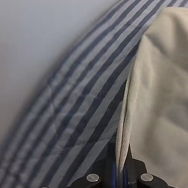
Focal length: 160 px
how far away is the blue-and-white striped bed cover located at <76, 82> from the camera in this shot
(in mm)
204 millimeters

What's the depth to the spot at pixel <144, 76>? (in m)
0.147 meters

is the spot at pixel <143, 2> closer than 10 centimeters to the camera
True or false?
false

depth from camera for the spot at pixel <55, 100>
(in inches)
7.9 inches

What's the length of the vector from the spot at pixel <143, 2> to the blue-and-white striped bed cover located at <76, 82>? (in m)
0.206 meters

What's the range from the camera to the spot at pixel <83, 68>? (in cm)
21.2 centimeters

